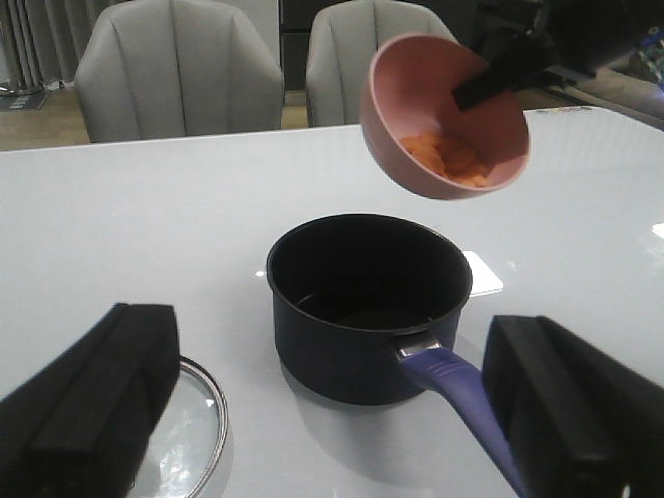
1. Work out how far the surface at (x=337, y=195) is from the camera's viewpoint.
(A) 35.3 centimetres (B) 146.4 centimetres (C) 71.9 centimetres (D) 17.4 centimetres
C
2. Which is nearer in depth, the surface at (x=105, y=416) or the surface at (x=242, y=241)?
(A) the surface at (x=105, y=416) (B) the surface at (x=242, y=241)
A
3. Quick one: the surface at (x=93, y=59) or the surface at (x=307, y=411), which is farther out from the camera?
(A) the surface at (x=93, y=59) (B) the surface at (x=307, y=411)
A
4. How far does the surface at (x=246, y=328) lie from the point of view of this shot?
(A) 32.9 centimetres (B) 103.6 centimetres (C) 70.7 centimetres (D) 48.2 centimetres
D
5. What's the distance from my viewpoint to the surface at (x=590, y=384)?
(A) 22.5 centimetres (B) 13.5 centimetres (C) 8.1 centimetres (D) 37.5 centimetres
C
